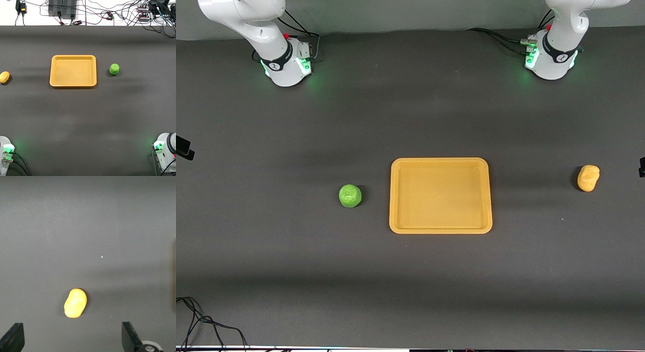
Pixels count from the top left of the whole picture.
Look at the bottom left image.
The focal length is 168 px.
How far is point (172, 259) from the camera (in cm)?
51.7
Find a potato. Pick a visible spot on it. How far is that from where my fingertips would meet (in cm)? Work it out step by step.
Where the fingertips would meet: at (73, 333), depth ≈ 16.4 cm
Potato: at (75, 303), depth ≈ 49.9 cm
Ahead = object depth − fingertip depth = 49.9 − 16.4 = 33.5 cm
Right of the fingertips ≈ -1.5 cm
Down from the fingertips ≈ 3.7 cm
Total distance = √(ahead² + right² + down²) = √(33.5² + (-1.5)² + 3.7²) = 33.7 cm
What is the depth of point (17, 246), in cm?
51.6
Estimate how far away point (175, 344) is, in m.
0.570
